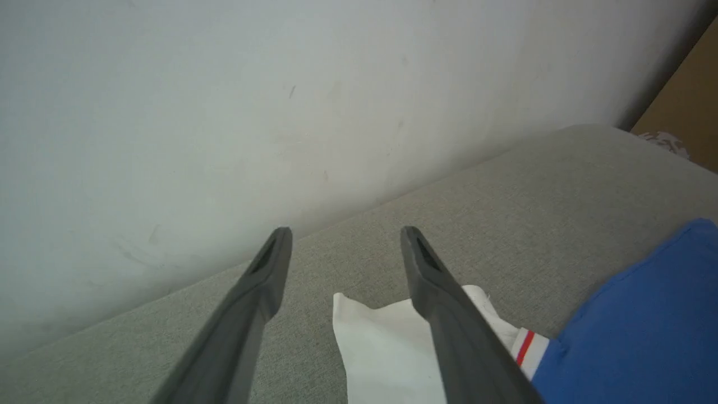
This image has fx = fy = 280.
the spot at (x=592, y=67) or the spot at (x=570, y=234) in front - the spot at (x=570, y=234)
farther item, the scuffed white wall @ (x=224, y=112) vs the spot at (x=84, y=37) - the scuffed white wall @ (x=224, y=112)
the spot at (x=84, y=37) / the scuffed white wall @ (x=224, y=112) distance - 119 mm
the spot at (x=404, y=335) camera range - 230 mm
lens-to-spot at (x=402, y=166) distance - 458 mm
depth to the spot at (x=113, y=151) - 272 mm
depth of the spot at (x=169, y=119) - 276 mm
